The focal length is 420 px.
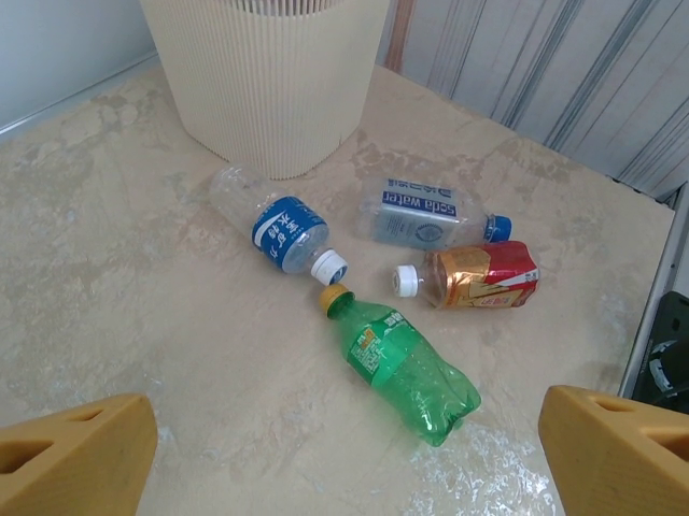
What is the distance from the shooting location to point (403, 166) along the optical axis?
53.5 cm

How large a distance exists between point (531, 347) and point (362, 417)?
0.18m

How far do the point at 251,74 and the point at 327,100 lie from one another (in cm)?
8.4

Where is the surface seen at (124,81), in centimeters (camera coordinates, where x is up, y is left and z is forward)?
(24.3, 30.1, 58.1)

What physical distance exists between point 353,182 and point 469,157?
0.17 m

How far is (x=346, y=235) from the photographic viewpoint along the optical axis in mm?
464

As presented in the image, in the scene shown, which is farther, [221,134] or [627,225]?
[627,225]

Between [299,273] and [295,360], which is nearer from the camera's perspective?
[295,360]

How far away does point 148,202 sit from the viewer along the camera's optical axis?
46.4cm

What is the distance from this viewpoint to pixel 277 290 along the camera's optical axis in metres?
0.42

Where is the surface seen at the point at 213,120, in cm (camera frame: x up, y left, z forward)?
(14.5, 13.6, 45.1)

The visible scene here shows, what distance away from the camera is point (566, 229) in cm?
50.1

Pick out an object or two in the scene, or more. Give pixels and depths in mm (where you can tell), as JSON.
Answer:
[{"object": "green bottle", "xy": [404, 367], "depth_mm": 326}, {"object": "blue-capped clear bottle", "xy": [425, 215]}, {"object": "red-label bottle", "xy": [484, 275], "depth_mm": 382}, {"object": "blue-label clear bottle", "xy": [275, 220]}]

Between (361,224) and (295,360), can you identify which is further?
(361,224)

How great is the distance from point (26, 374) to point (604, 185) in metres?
0.68

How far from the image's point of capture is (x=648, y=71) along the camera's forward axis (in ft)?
1.70

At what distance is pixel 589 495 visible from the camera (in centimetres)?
7.5

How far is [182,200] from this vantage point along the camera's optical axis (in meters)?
0.47
